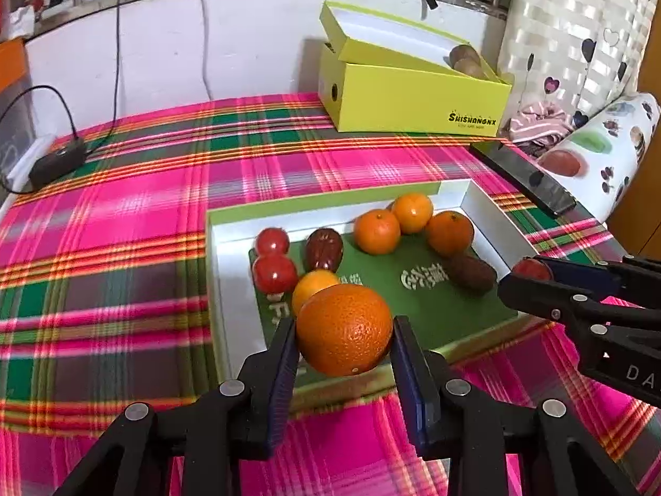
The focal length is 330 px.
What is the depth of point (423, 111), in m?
0.422
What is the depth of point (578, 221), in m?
0.337
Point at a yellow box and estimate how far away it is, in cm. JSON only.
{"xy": [385, 74], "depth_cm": 37.0}
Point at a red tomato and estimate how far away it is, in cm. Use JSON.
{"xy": [274, 272], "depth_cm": 21.2}
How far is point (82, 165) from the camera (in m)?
0.326
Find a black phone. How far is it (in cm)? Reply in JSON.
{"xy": [532, 181], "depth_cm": 37.0}
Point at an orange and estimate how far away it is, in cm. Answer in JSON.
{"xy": [344, 326], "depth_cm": 10.5}
